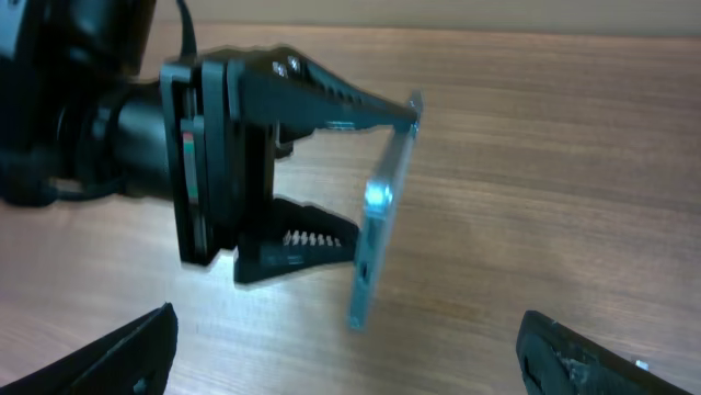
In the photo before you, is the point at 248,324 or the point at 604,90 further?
the point at 604,90

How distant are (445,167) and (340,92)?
29.0 cm

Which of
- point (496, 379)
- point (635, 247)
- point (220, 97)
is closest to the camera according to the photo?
point (220, 97)

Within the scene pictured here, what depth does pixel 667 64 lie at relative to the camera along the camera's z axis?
43.6cm

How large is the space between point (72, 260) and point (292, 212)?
17.08 inches

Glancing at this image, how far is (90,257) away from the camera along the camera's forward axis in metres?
0.473

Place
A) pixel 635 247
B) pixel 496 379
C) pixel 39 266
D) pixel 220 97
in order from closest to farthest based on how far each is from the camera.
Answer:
pixel 220 97, pixel 496 379, pixel 635 247, pixel 39 266

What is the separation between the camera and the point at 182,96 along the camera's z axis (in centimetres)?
14.6

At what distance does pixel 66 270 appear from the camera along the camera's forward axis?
0.472 metres

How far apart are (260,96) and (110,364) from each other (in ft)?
0.330

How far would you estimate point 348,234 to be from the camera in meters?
0.205

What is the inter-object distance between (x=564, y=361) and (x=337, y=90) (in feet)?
0.462

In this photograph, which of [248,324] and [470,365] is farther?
[248,324]

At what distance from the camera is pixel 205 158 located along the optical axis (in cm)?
15.1

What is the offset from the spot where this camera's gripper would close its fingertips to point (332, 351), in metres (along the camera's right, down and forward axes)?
(-0.015, 0.131, 0.283)

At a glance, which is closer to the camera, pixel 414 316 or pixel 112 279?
pixel 414 316

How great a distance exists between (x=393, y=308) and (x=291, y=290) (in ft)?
0.387

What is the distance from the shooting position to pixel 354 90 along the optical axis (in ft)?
0.562

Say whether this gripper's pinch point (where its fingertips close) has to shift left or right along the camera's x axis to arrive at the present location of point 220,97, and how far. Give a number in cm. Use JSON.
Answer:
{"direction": "left", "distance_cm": 4.9}

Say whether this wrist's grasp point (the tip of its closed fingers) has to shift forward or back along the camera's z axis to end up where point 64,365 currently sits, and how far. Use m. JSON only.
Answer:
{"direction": "back", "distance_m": 0.032}

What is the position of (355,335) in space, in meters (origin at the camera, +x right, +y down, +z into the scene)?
(0.009, 0.149, 0.380)

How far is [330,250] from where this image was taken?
0.189 metres

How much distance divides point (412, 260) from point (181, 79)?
318 mm

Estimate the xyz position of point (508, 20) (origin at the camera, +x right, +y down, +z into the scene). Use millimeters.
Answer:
(224, -243, 488)

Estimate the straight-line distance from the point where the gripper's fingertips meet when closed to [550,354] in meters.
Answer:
0.049

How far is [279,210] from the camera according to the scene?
21.5cm

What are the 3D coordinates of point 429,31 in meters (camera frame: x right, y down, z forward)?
(0.122, -0.243, 0.521)
